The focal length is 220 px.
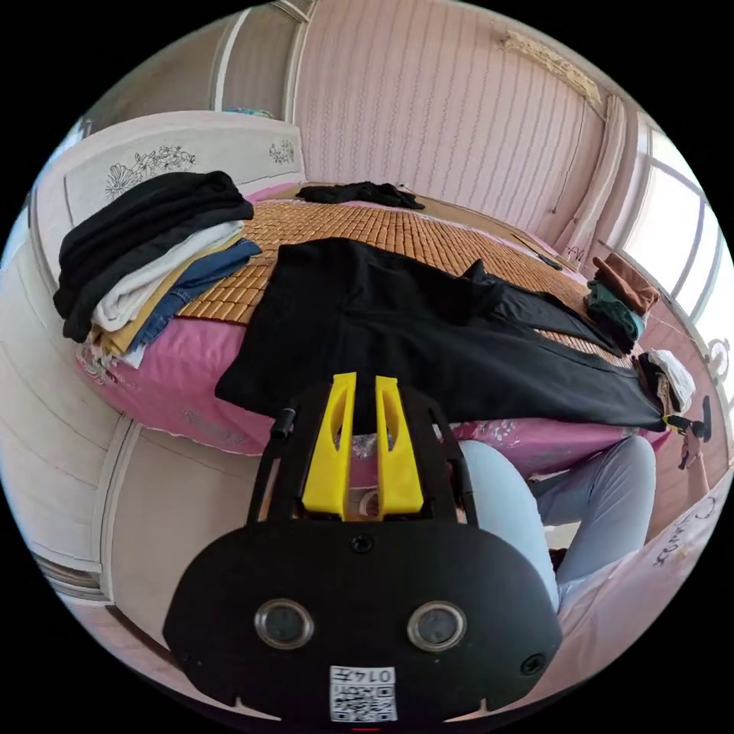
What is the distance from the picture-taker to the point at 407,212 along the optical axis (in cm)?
100.2

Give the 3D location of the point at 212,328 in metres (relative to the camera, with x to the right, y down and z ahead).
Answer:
(-0.292, -0.085, 0.333)

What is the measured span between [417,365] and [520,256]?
119.4 centimetres

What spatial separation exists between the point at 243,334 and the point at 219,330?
58 millimetres

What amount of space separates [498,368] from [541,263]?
1326 mm

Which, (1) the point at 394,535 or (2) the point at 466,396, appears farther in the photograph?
(2) the point at 466,396

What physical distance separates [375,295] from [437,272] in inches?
6.36

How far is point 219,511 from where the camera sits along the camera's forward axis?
0.656 metres

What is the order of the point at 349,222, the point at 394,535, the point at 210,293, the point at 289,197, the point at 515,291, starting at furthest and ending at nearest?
the point at 289,197 > the point at 349,222 > the point at 515,291 > the point at 210,293 > the point at 394,535

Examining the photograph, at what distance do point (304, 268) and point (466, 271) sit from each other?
1.340ft

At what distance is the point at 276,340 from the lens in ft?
1.063

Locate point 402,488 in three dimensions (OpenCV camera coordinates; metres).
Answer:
(0.011, 0.038, 0.066)

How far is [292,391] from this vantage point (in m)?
0.282

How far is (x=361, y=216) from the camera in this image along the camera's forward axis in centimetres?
85.7

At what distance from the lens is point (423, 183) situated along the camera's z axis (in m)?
1.794

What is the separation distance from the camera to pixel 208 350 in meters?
0.310

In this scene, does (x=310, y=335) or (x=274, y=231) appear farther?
(x=274, y=231)

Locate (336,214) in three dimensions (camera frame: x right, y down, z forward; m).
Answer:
(-0.155, -0.766, 0.860)

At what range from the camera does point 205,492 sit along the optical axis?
68.7cm

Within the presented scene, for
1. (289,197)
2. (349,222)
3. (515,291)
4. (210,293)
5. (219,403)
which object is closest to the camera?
(219,403)

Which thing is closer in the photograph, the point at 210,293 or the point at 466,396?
the point at 466,396

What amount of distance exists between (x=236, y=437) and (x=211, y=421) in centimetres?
6.1

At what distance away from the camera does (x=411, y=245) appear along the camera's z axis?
671 millimetres
